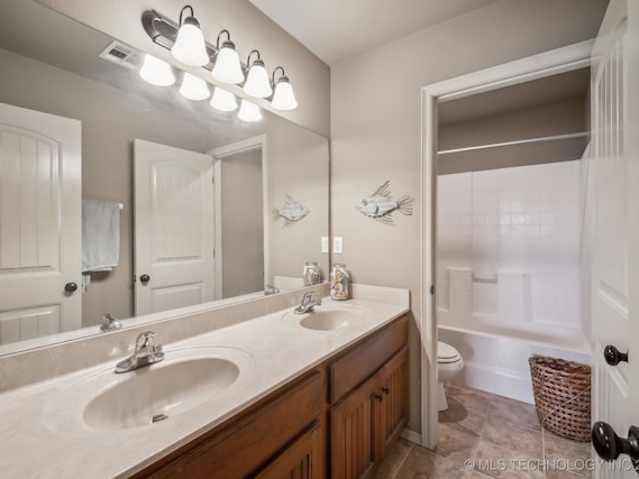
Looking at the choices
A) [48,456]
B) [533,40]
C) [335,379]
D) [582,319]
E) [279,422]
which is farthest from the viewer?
[582,319]

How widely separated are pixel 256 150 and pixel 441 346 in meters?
1.94

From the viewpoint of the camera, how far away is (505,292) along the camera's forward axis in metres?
2.80

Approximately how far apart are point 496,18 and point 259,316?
191 cm

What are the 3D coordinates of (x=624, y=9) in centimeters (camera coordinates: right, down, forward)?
(83, -63, 82)

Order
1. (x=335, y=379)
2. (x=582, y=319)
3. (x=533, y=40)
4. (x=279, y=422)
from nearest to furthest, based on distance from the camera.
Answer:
1. (x=279, y=422)
2. (x=335, y=379)
3. (x=533, y=40)
4. (x=582, y=319)

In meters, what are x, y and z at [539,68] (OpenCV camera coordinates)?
(1.02, -0.79, 1.38)

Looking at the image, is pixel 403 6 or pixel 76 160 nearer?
pixel 76 160

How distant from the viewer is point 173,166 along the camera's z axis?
1158 mm

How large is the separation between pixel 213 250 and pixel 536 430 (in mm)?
2232

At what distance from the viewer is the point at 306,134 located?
1.83 m

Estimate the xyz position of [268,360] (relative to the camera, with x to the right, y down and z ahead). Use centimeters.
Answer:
(-17, 40, 93)

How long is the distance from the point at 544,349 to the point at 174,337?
8.18ft

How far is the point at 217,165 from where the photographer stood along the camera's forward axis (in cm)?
132

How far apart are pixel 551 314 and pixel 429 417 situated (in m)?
1.74

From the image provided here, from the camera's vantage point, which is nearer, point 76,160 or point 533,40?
point 76,160

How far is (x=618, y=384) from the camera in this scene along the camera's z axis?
832 millimetres

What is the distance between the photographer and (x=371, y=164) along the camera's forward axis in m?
1.83

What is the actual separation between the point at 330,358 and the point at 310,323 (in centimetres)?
54

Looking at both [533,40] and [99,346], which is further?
[533,40]

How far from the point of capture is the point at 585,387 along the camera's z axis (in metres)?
1.73

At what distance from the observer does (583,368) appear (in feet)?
6.37

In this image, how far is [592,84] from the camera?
48.3 inches
